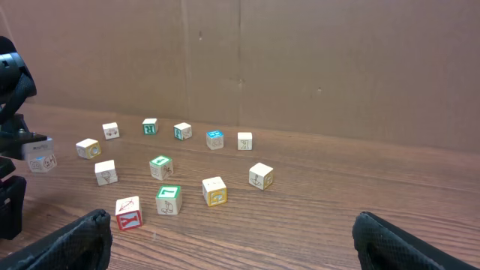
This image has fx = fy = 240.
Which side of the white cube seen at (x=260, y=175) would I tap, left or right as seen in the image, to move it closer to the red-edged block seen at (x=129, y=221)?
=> Right.
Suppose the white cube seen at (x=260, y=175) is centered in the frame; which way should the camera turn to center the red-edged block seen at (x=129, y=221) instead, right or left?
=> Left.
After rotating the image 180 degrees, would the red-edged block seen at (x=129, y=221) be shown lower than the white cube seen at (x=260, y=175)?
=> No.
